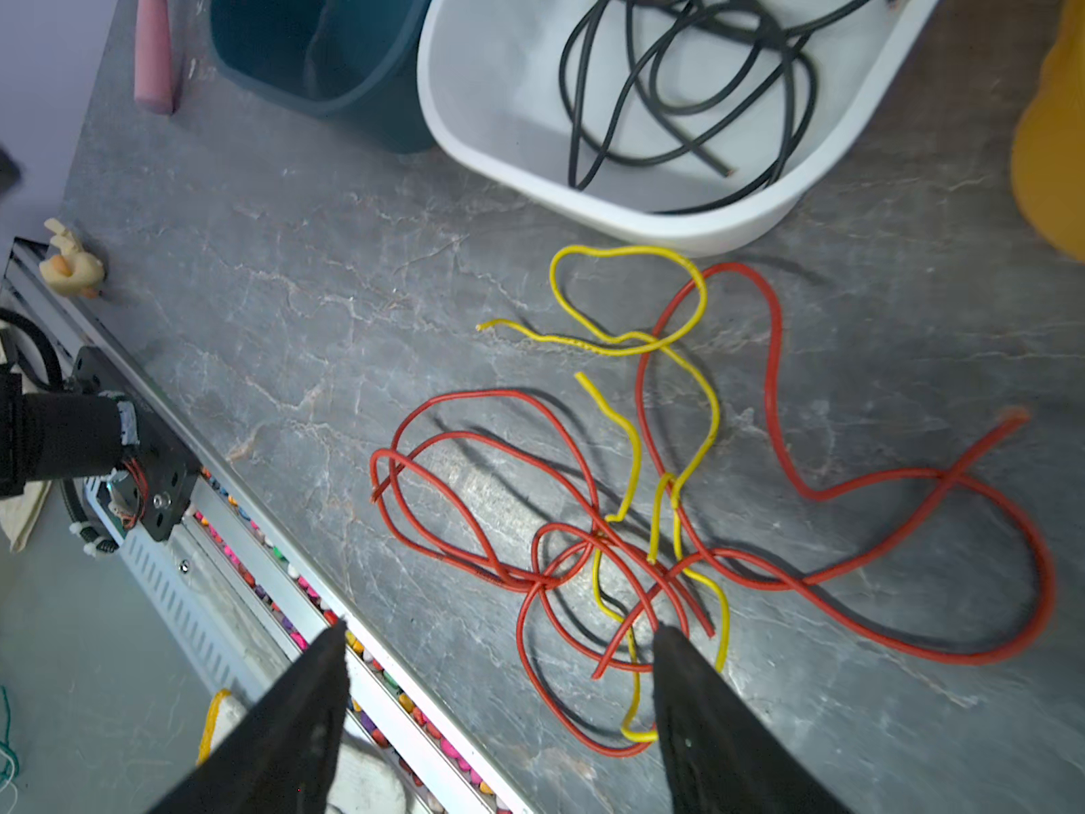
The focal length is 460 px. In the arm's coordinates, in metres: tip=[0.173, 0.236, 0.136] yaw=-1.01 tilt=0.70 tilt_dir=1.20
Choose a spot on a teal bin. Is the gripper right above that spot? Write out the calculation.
Teal bin: at (325, 57)
Going straight down, the gripper lands at: (615, 533)
Offset right in the image ≈ -0.183 m
Offset up in the image ≈ 0.273 m
Image right, in the arm's axes = (cos(yaw), sin(yaw)) = (cos(-1.01), sin(-1.01)) = (0.532, -0.847)
Image up, in the arm's axes = (-sin(yaw), cos(yaw)) = (0.847, 0.532)
Move = offset right × image right + offset up × image up = -0.183 × (0.532, -0.847) + 0.273 × (0.847, 0.532) = (0.134, 0.300) m
Goal = tip + move = (0.173, 0.236) + (0.134, 0.300) = (0.307, 0.536) m
Distance to move = √(0.134² + 0.300²) = 0.329 m
Lined up (within 0.02 m)? 0.329 ≥ 0.02, so no
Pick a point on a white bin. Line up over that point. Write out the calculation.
White bin: at (493, 43)
Going straight down, the gripper lands at: (615, 533)
Offset right in the image ≈ -0.044 m
Offset up in the image ≈ 0.210 m
Image right, in the arm's axes = (cos(yaw), sin(yaw)) = (cos(-1.01), sin(-1.01)) = (0.532, -0.847)
Image up, in the arm's axes = (-sin(yaw), cos(yaw)) = (0.847, 0.532)
Move = offset right × image right + offset up × image up = -0.044 × (0.532, -0.847) + 0.210 × (0.847, 0.532) = (0.154, 0.149) m
Goal = tip + move = (0.173, 0.236) + (0.154, 0.149) = (0.327, 0.385) m
Distance to move = √(0.154² + 0.149²) = 0.214 m
Lined up before moving (within 0.02 m)? 0.214 ≥ 0.02, so no
